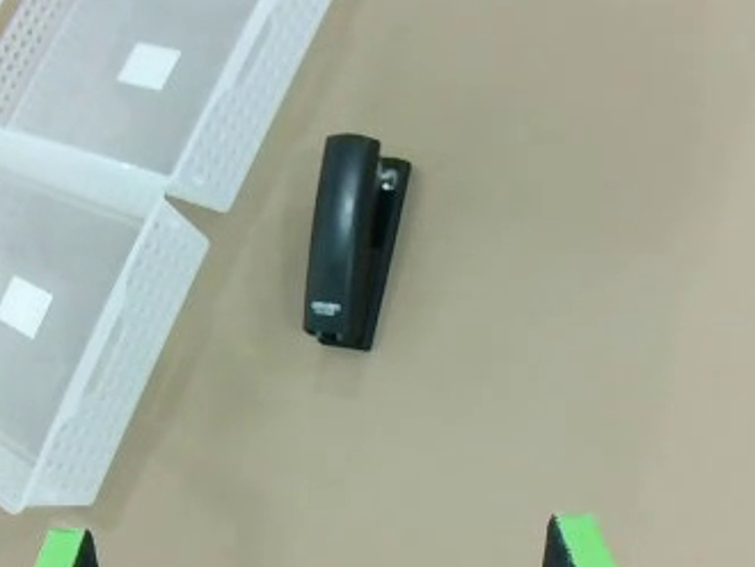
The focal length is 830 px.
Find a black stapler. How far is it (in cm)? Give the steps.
Position in the image: (362, 186)
Edge pixels: (331, 343), (371, 141)
Size in the image = √((371 − 331)² + (343 − 141)²) = 206 px
Real size ≈ 11.3 cm
Depth = focal length × real size ÷ size in the image = 830 × 11.3 ÷ 206 = 45.5 cm
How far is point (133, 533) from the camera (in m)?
0.507
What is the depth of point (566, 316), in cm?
43.1
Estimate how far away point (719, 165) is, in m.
0.415
